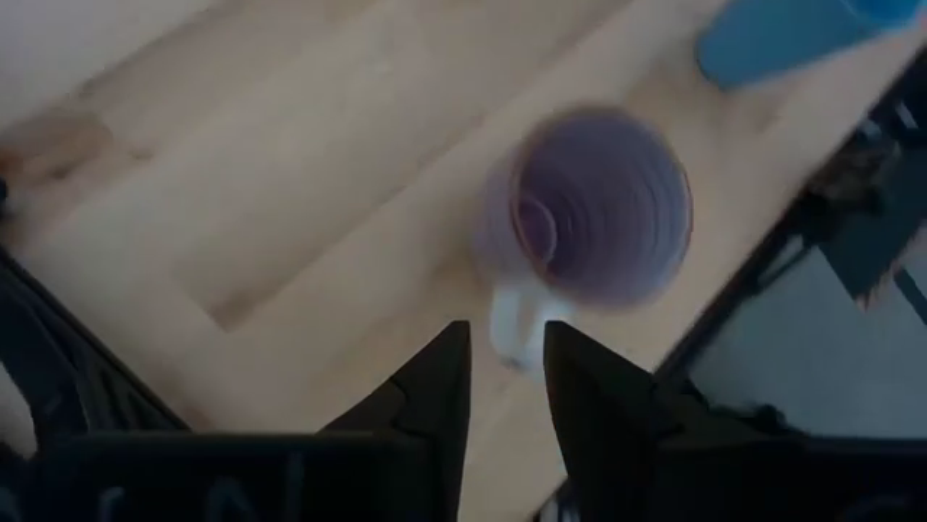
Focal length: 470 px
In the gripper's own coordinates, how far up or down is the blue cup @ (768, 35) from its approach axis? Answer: up: 93 mm
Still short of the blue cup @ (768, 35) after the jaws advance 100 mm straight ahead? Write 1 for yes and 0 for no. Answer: 1
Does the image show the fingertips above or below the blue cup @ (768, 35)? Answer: below
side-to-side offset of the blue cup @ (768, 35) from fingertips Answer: right: 181 mm
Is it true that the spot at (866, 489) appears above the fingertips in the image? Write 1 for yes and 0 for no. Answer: 0
